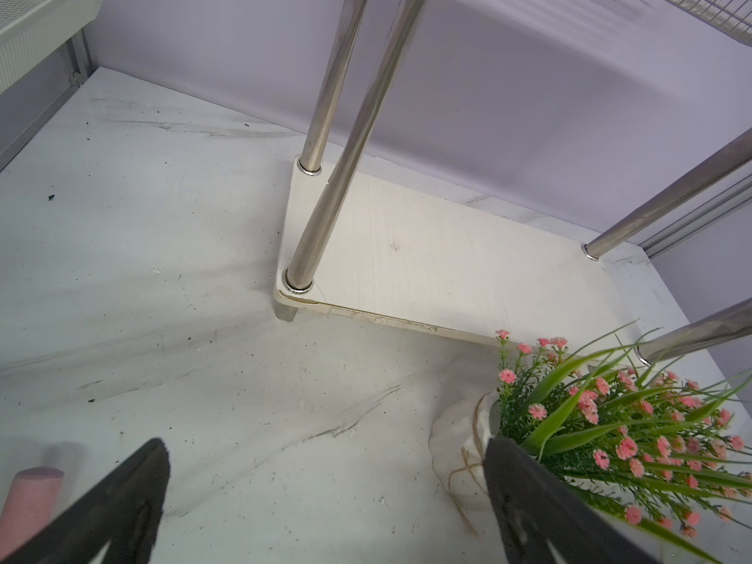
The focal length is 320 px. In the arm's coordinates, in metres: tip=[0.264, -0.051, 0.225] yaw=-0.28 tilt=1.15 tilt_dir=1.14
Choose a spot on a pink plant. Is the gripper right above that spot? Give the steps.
Pink plant: pixel (538, 412)
Spot straight below the gripper: (249, 507)
Offset right in the picture ≈ 0.171 m
Offset up in the picture ≈ 0.045 m
Picture right, in the arm's axes = (cos(yaw), sin(yaw)) = (cos(-0.28), sin(-0.28)) = (0.961, -0.276)
Picture up, in the arm's axes = (-sin(yaw), cos(yaw)) = (0.276, 0.961)
Move = offset right × picture right + offset up × picture up = 0.171 × (0.961, -0.276) + 0.045 × (0.276, 0.961) = (0.177, -0.004) m
New position = tip + move = (0.264, -0.051) + (0.177, -0.004) = (0.441, -0.055) m
Distance to move = √(0.177² + (-0.004)²) = 0.177 m
Lined up (within 0.02 m)? 0.177 ≥ 0.02, so no
